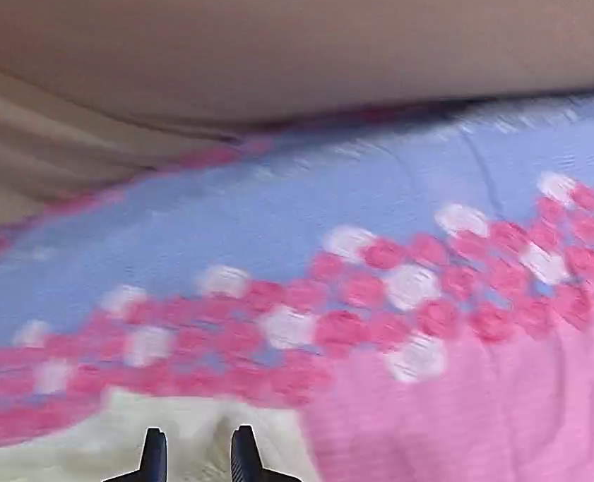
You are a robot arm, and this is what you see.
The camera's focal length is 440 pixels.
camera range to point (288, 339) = 28.7 cm
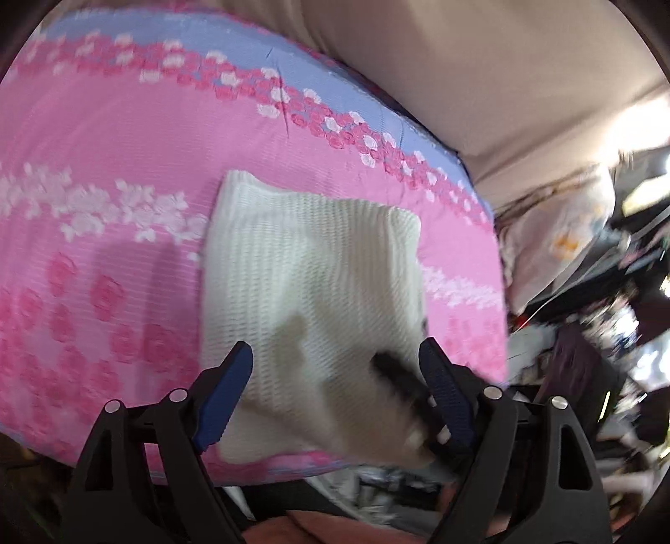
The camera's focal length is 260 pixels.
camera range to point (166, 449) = 4.6 cm
